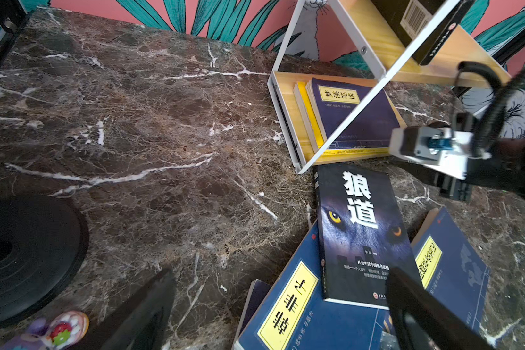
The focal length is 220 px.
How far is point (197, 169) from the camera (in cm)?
32.0
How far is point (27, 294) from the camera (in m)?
0.193
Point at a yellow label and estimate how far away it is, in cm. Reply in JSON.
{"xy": [279, 324], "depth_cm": 22.1}
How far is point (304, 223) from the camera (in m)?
0.335
